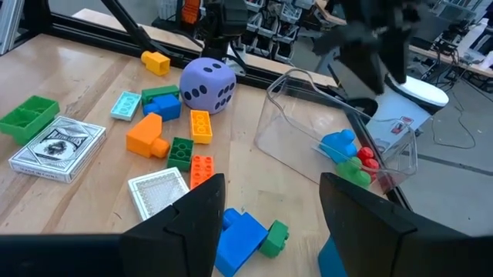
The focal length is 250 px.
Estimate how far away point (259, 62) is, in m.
0.719
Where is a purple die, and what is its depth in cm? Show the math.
Location: (208, 80)
Endpoints: (181, 77), (233, 92)
Size in pixels = sqrt((233 - 181)**2 + (92 - 77)**2) = 54 px
True size ~ 10.0 cm
Distance from the camera = focal length * true size / size in pixels = 250 * 10.0 / 54 = 46.3 cm
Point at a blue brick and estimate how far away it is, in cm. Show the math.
Location: (165, 106)
Endpoints: (143, 111), (180, 105)
Size in pixels = sqrt((180 - 143)**2 + (111 - 105)**2) = 37 px
True size ~ 6.0 cm
Distance from the camera = focal length * true size / size in pixels = 250 * 6.0 / 37 = 40.5 cm
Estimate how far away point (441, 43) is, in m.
2.237
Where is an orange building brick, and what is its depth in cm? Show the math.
Location: (201, 128)
Endpoints: (190, 126), (211, 126)
Size in pixels = 211 - 190 = 21 px
True size ~ 3.5 cm
Distance from the camera = focal length * true size / size in pixels = 250 * 3.5 / 21 = 41.7 cm
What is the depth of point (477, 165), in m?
2.543
